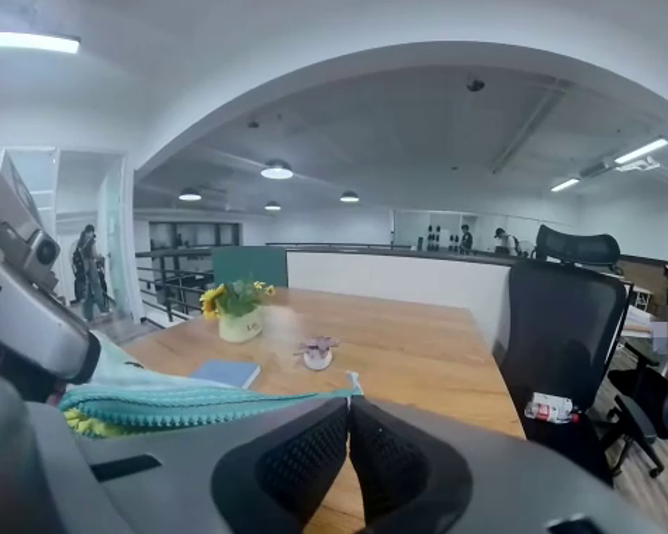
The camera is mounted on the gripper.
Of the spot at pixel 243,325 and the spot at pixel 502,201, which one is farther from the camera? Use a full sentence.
When the spot at pixel 502,201 and the spot at pixel 243,325 are compared by camera distance, the farther is the spot at pixel 502,201.
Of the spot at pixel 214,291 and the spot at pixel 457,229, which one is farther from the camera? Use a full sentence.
When the spot at pixel 457,229 and the spot at pixel 214,291 are compared by camera distance, the farther is the spot at pixel 457,229.
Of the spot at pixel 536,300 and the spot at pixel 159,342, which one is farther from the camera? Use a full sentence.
When the spot at pixel 159,342 and the spot at pixel 536,300 are compared by camera distance, the farther is the spot at pixel 536,300.
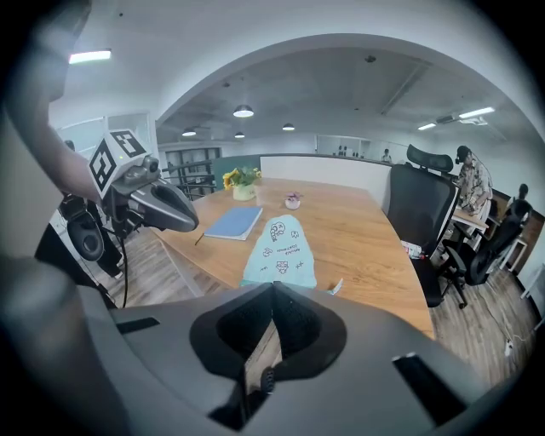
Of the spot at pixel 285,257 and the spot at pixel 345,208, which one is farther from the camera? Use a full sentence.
When the spot at pixel 345,208 and the spot at pixel 285,257 are compared by camera distance, the farther is the spot at pixel 345,208.
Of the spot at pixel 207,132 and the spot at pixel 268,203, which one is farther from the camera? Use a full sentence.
When the spot at pixel 268,203 and the spot at pixel 207,132 are compared by camera distance, the farther is the spot at pixel 207,132.
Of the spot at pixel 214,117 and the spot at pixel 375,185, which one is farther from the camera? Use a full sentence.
When the spot at pixel 375,185 and the spot at pixel 214,117 are compared by camera distance, the farther is the spot at pixel 214,117.
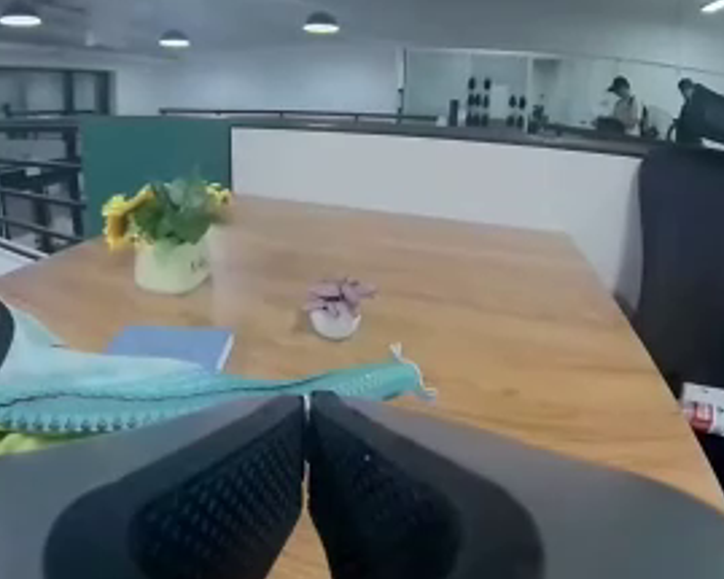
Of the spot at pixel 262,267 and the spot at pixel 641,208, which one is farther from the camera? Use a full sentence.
When the spot at pixel 641,208 and the spot at pixel 262,267 are compared by camera distance, the farther is the spot at pixel 641,208.
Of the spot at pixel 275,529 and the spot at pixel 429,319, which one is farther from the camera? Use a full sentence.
When the spot at pixel 429,319 and the spot at pixel 275,529 are compared by camera distance, the farther is the spot at pixel 429,319.
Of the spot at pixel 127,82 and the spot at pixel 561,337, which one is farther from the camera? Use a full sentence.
When the spot at pixel 561,337 and the spot at pixel 127,82 are compared by camera distance, the farther is the spot at pixel 127,82.
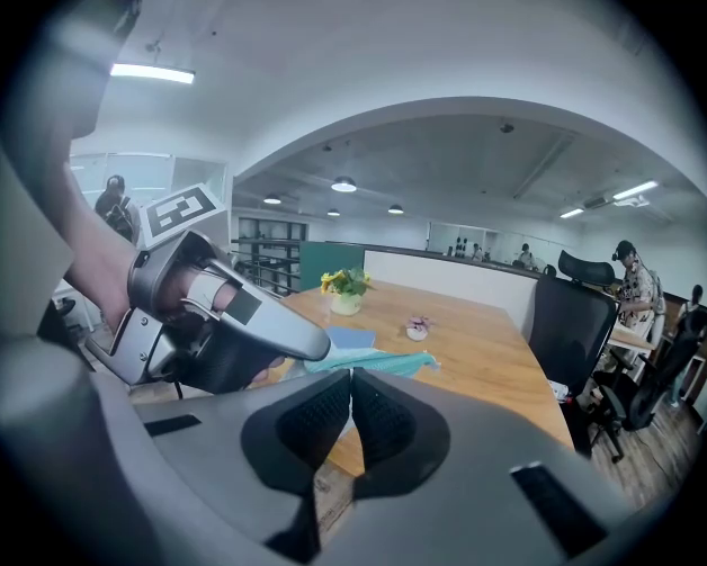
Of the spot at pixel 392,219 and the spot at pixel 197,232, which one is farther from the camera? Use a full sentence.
When the spot at pixel 197,232 and the spot at pixel 392,219 are compared by camera distance, the farther is the spot at pixel 392,219.
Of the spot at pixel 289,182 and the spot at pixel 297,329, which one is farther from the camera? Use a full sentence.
When the spot at pixel 297,329 and the spot at pixel 289,182 are compared by camera distance, the farther is the spot at pixel 289,182.
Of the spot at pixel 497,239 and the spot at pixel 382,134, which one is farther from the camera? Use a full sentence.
When the spot at pixel 382,134 and the spot at pixel 497,239 are compared by camera distance, the farther is the spot at pixel 497,239.
